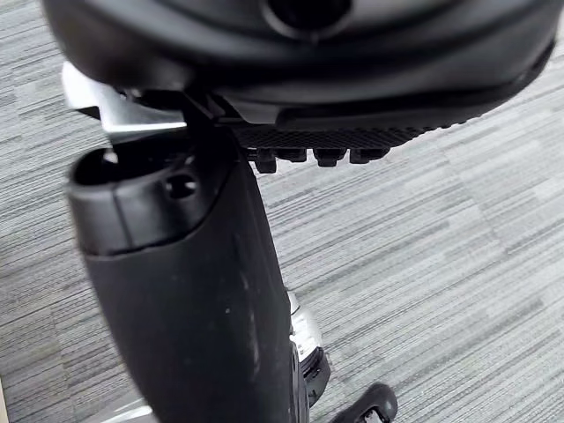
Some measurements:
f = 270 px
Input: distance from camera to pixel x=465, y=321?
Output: Looks like 55.6 centimeters.
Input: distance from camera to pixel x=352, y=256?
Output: Looks like 58.9 centimeters.
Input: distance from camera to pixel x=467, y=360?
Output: Looks like 53.7 centimeters.
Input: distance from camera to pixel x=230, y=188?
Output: Looks like 6.0 centimeters.
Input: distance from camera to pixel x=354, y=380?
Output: Looks like 52.9 centimeters.
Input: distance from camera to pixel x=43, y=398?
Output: Looks like 51.3 centimeters.
